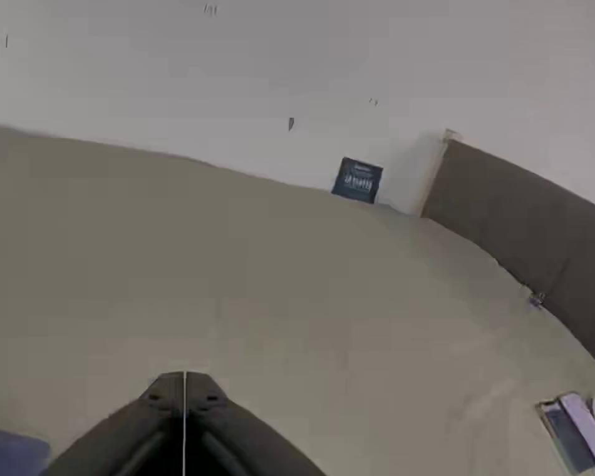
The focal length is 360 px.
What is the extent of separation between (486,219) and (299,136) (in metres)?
0.658

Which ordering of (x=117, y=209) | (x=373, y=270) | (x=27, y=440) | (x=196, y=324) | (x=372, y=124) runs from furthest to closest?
1. (x=372, y=124)
2. (x=373, y=270)
3. (x=117, y=209)
4. (x=196, y=324)
5. (x=27, y=440)

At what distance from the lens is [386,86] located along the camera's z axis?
118.0 centimetres

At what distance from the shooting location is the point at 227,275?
1.648ft

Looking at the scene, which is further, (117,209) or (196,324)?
(117,209)

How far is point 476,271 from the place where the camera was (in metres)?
0.850

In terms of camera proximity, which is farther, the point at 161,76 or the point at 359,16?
the point at 359,16

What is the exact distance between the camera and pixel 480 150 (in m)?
1.112

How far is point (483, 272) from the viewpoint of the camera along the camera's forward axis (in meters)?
0.850

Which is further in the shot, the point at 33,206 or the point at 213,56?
the point at 213,56

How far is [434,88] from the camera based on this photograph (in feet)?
4.073

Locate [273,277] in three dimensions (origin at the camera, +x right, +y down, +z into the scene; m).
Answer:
(-0.036, 0.060, 0.544)

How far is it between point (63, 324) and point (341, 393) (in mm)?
302

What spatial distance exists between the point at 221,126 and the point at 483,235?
34.86 inches

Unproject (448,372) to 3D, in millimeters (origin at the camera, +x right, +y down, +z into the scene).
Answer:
(223, 186, 467)

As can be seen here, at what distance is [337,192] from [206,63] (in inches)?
24.88

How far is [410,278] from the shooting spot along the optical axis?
711 mm

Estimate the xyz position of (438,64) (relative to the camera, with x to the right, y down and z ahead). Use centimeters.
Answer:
(57.0, -62.0, 120.5)

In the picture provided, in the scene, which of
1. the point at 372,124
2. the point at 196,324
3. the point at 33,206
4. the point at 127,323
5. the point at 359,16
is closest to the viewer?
the point at 127,323

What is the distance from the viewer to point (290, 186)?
3.772 ft

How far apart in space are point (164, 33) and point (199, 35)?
10.7 cm

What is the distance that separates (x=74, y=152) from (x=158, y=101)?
31.5 centimetres

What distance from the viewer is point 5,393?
0.660 feet
